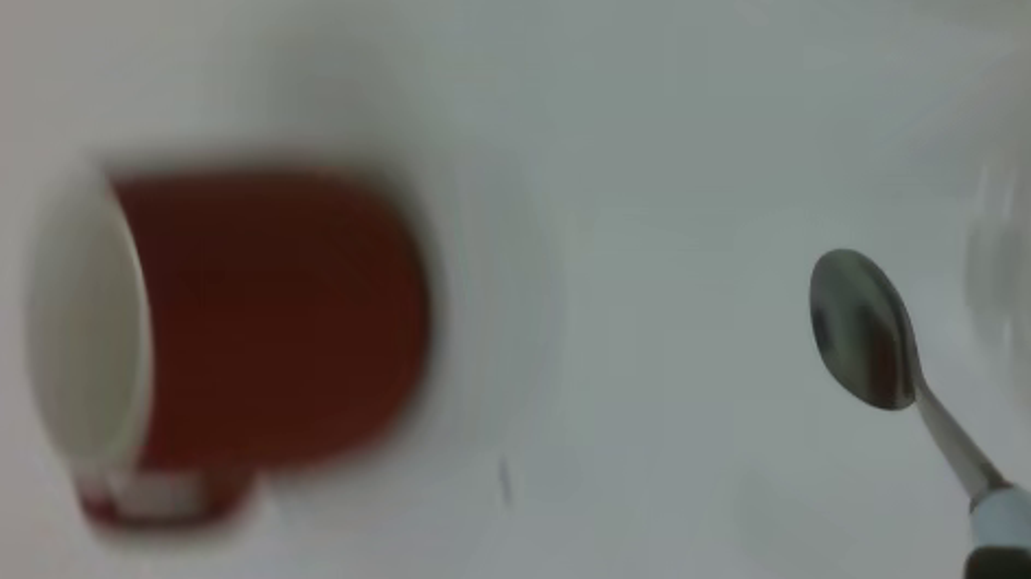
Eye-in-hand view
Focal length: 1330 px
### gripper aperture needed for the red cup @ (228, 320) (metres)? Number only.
0.110

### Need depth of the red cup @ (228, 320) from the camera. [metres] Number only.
0.333

